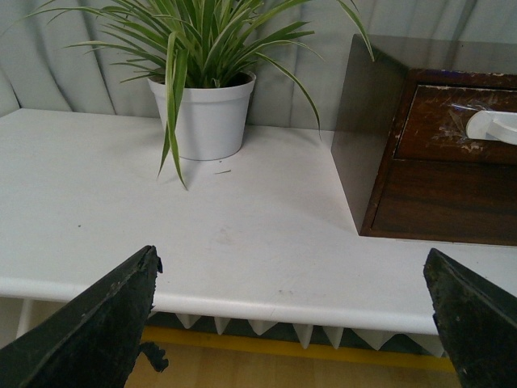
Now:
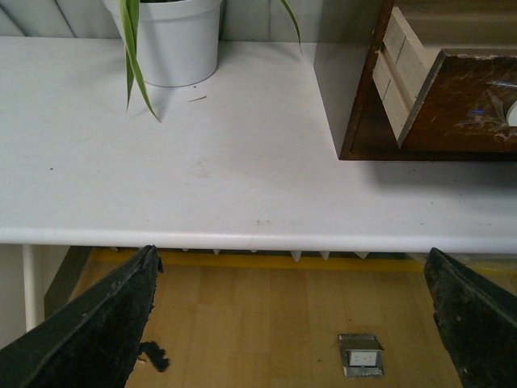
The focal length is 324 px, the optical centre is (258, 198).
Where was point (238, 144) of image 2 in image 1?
[261, 215]
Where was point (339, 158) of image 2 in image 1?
[360, 233]
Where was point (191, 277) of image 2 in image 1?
[190, 359]
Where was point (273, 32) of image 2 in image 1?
[293, 120]
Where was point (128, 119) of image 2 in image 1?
[157, 186]
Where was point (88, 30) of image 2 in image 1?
[128, 109]
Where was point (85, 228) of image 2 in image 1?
hidden
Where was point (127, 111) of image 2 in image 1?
[156, 179]
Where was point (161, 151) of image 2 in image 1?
[186, 217]
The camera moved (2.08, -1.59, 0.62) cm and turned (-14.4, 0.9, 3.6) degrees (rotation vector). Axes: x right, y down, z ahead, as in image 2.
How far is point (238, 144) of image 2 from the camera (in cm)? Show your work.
Same point in image 1: (261, 215)
Lens distortion: small
With the camera's turn undone = (261, 215) rotated by (14.4, -0.9, -3.6) degrees = (254, 133)
Disparity in x = 254 - 238 = 16 px
Pixels from centre = 254 - 258 = -4 px
Depth = (focal length × move right - pixels from centre × move ahead) / disparity = (324 × 2.08 - (-4) × 0.62) / 16 = (673.92 - (-2.48)) / 16 = 676.4 / 16 = 42.3 cm
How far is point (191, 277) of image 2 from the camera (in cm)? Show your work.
Same point in image 1: (190, 359)
Lens distortion: small
With the camera's turn undone = (190, 359) rotated by (14.4, -0.9, -3.6) degrees = (198, 271)
Disparity in x = 198 - 191 = 7 px, too small to triangulate
Estimated depth ≈ 107.1 cm
